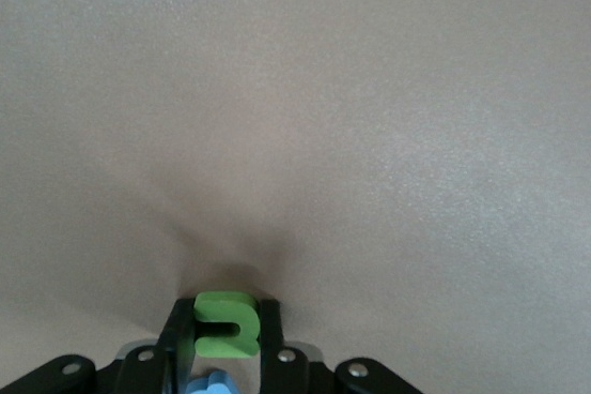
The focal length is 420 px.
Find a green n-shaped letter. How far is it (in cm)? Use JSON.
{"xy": [226, 315], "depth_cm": 14.9}
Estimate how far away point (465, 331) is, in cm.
15.6
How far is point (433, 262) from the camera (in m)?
0.150
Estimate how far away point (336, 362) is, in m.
0.160
